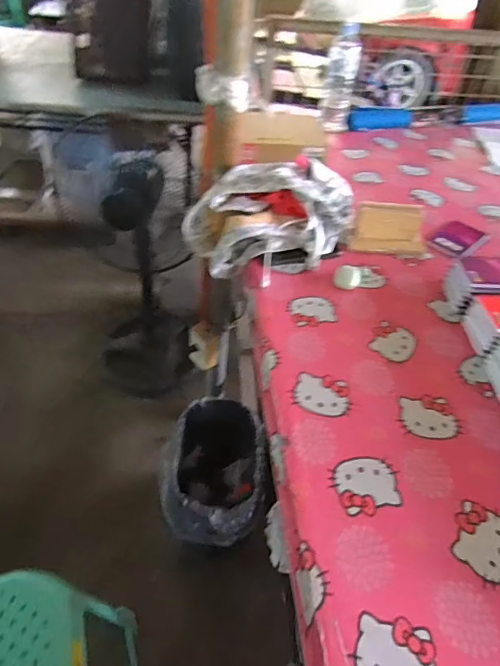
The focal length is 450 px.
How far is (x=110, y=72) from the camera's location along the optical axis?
1.870 meters

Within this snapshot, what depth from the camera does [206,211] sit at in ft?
2.863

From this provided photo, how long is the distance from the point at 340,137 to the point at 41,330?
4.766 feet

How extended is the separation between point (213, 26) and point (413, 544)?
2.773 feet

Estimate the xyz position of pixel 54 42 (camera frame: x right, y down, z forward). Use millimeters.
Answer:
(-844, -1256, 1926)

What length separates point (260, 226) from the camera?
2.739 ft

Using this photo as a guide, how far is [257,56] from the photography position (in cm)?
132.9

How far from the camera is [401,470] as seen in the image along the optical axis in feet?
1.893

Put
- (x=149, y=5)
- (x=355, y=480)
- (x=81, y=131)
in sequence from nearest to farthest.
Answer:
(x=355, y=480), (x=149, y=5), (x=81, y=131)

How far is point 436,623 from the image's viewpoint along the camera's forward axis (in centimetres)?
46.1

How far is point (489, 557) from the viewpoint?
508 mm

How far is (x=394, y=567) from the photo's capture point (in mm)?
497

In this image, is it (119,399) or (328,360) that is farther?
(119,399)

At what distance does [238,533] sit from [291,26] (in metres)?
1.400

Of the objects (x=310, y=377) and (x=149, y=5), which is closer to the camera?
(x=310, y=377)

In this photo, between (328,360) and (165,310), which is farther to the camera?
(165,310)

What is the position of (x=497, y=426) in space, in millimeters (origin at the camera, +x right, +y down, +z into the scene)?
(350, 133, 632)

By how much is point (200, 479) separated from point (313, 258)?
28.92 inches

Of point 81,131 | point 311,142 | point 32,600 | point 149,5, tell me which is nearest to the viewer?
point 32,600

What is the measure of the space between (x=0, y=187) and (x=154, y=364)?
1312 millimetres

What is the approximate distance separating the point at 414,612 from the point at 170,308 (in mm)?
1475

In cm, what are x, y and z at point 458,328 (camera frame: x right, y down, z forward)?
(35.3, -0.8, 75.7)

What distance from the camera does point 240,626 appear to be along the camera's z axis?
46.61 inches
